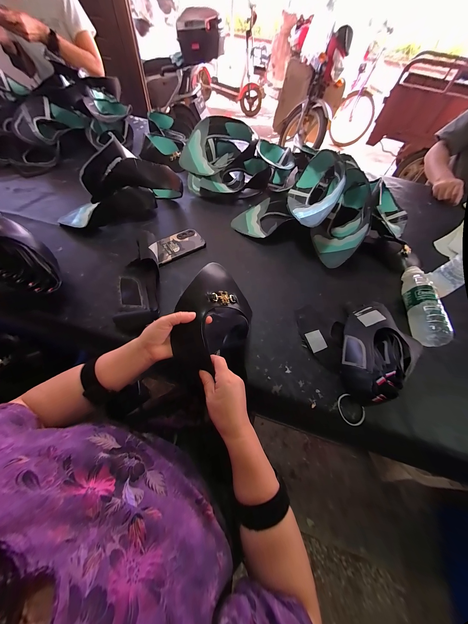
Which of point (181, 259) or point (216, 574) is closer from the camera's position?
point (216, 574)

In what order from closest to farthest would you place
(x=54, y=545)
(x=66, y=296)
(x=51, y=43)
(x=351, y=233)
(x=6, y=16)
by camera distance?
(x=54, y=545), (x=66, y=296), (x=351, y=233), (x=6, y=16), (x=51, y=43)

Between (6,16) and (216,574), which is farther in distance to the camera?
(6,16)

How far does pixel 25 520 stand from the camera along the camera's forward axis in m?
0.149

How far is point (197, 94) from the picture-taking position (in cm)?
191.4

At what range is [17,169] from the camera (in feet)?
2.239

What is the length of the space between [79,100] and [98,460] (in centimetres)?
120.3

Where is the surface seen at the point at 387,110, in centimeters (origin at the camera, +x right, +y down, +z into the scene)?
(138.4, -181.2, 179.7)

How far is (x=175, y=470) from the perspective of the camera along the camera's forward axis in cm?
24.5

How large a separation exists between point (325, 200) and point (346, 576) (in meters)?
1.300

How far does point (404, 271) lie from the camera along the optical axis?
1.826 ft

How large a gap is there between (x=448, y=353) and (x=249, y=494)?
552 mm

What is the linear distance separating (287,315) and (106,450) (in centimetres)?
38.9

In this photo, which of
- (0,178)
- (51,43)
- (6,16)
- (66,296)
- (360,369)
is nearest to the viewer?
(360,369)

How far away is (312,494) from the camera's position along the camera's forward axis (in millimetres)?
859

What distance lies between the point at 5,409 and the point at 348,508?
1179mm

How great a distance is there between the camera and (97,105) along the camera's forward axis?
833mm

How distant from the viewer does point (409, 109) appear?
1727mm

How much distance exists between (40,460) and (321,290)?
55.2cm

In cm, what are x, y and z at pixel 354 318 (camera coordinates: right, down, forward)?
(27.5, 1.5, 45.7)

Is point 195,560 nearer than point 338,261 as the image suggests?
Yes

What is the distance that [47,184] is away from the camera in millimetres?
643

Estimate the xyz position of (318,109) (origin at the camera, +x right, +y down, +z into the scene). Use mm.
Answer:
(841, -2005, 1982)
